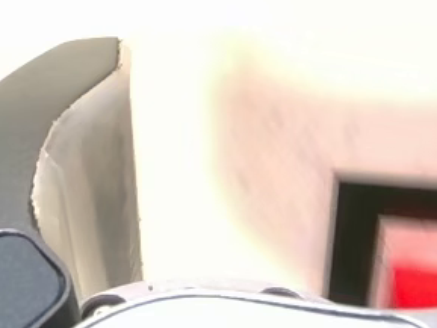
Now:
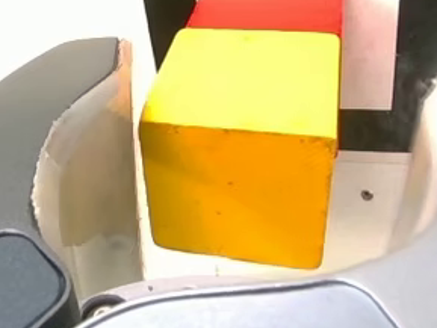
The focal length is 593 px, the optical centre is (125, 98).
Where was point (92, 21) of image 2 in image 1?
[270, 276]
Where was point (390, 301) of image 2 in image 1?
on the gripper
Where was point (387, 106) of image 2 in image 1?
out of view
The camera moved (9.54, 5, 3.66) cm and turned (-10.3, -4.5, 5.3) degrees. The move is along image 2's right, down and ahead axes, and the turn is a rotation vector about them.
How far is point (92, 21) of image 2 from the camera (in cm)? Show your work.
Match in image 1: (270, 276)
Lens distortion: small
Corrected for the turn = (270, 276) rotated by (10.3, 4.5, -5.3) degrees = (325, 152)
Parallax in x = 325 − 92 = 233 px
Pixels from centre = 325 − 125 = 200 px
Depth = (focal length × move right − pixels from centre × move ahead) / parallax = (593 × 9.54 − 200 × 3.66) / 233 = (5657.22 − 732) / 233 = 4925.22 / 233 = 21.1 cm
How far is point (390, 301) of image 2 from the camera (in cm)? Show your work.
Match in image 1: it moves with the camera, so can't triangulate
Depth by eye ≈ 5.8 cm
